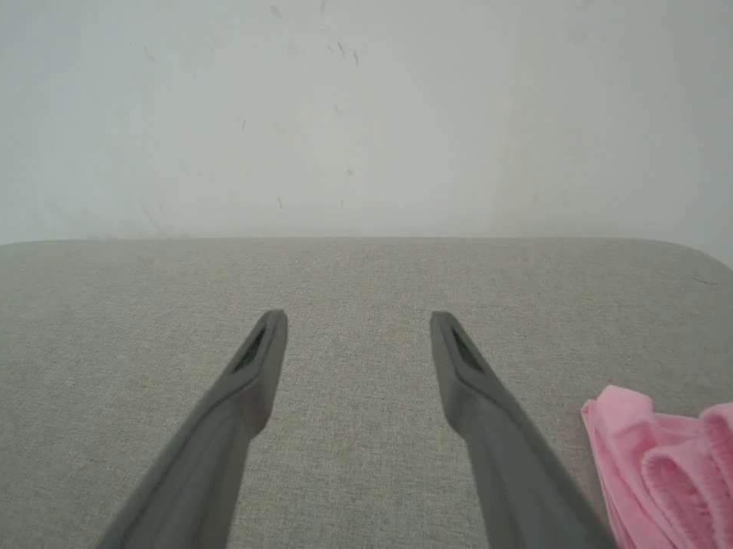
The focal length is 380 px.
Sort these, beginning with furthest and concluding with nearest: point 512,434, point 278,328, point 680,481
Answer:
point 680,481 → point 278,328 → point 512,434

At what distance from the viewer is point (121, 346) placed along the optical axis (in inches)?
12.14

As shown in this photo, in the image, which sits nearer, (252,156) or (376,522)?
(376,522)

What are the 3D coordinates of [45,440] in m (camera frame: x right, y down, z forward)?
(-0.219, 0.113, 0.239)

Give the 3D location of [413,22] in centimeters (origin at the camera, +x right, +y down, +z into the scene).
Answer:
(5.7, -30.6, 47.6)

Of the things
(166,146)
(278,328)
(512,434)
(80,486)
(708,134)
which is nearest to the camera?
(512,434)

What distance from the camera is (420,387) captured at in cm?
25.5

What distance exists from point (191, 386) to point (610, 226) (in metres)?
0.589

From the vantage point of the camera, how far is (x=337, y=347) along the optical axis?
0.947ft

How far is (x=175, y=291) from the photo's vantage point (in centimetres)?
38.0

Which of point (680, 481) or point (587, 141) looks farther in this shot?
point (587, 141)

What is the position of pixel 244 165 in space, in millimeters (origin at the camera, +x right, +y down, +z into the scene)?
(-194, -175, 611)

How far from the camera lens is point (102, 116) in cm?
61.0

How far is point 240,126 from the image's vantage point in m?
0.579

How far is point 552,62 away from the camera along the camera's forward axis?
0.471 m

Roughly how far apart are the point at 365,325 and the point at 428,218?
1.099 ft

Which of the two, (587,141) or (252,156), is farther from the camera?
(252,156)

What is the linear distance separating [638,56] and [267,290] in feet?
1.656

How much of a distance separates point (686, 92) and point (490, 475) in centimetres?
59.5

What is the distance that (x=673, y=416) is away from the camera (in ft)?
0.707

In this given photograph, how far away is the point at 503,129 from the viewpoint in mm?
519

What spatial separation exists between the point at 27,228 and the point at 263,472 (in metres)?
0.886

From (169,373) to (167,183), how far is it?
1.584ft
